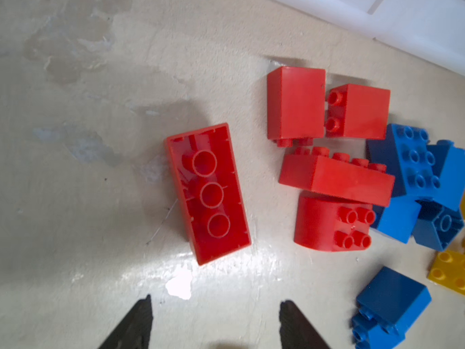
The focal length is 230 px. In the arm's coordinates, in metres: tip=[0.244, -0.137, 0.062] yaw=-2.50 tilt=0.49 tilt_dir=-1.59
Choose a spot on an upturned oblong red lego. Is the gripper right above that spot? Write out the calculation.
Upturned oblong red lego: pixel (208, 193)
Spot straight below the gripper: (189, 263)
Error right in the image ≈ 0.007 m
Error up in the image ≈ 0.044 m
Image right, in the arm's axes = (cos(yaw), sin(yaw)) = (cos(-2.50), sin(-2.50)) = (-0.801, -0.598)
Image up, in the arm's axes = (-sin(yaw), cos(yaw)) = (0.598, -0.801)
Move = error right · image right + error up · image up = 0.007 · (-0.801, -0.598) + 0.044 · (0.598, -0.801) = (0.021, -0.039) m
New position = tip + move = (0.244, -0.137) + (0.021, -0.039) = (0.265, -0.176) m
Distance to move = √(0.021² + (-0.039)²) = 0.044 m
Lined up (within 0.02 m)? 0.044 ≥ 0.02, so no
